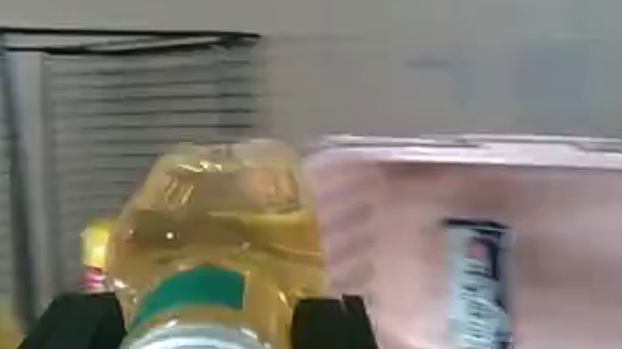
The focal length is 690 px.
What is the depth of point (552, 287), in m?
0.466
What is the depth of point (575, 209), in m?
0.458
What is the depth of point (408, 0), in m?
0.505
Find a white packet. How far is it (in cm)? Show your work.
Pixel: (475, 287)
Opposite edges: (446, 288), (505, 287)
Apparent span = √((505 − 446)² + (288 − 287)²) = 59 px
Real span ≈ 3.9 cm
Distance from the camera = focal length × real span ÷ apparent span = 690 × 3.9 ÷ 59 = 45.6 cm
